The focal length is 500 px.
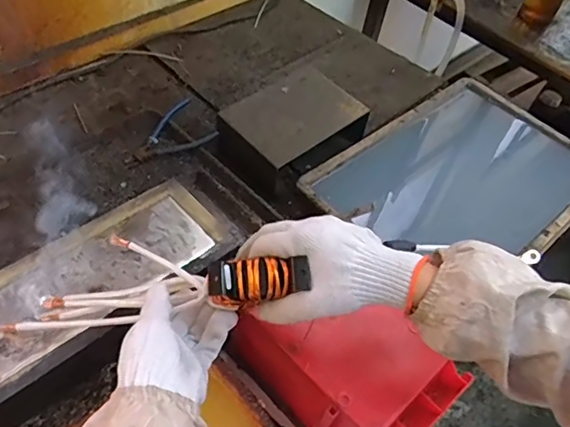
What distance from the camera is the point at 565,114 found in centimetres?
173.1

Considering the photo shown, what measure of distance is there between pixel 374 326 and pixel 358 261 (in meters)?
0.14

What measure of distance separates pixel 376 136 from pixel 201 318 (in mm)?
450

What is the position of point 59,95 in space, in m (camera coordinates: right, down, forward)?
(-0.398, -0.208, 0.875)

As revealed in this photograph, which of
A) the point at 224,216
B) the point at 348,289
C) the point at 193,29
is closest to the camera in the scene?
the point at 348,289

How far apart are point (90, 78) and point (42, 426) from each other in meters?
0.63

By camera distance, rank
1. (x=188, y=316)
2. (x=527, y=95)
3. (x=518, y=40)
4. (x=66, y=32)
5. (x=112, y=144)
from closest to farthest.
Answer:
(x=188, y=316) → (x=112, y=144) → (x=66, y=32) → (x=518, y=40) → (x=527, y=95)

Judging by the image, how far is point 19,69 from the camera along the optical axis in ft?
2.89

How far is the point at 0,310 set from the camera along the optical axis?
1.692ft

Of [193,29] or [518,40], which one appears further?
[518,40]

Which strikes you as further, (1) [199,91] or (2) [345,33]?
(2) [345,33]

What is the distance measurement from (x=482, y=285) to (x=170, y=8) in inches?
35.56

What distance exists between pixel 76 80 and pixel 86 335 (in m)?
0.58

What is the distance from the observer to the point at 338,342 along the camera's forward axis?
0.51m

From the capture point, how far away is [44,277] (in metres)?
0.55

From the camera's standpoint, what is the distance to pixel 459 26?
124.6 centimetres

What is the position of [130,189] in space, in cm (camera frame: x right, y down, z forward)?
(-23.3, -3.5, 74.4)

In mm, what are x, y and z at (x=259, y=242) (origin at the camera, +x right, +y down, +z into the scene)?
(-22, 26, 433)

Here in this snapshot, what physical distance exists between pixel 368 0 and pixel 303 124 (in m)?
0.80

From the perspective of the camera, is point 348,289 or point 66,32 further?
point 66,32

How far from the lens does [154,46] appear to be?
1006 mm

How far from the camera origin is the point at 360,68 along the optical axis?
3.343 ft

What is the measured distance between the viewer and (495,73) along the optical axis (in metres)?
2.09
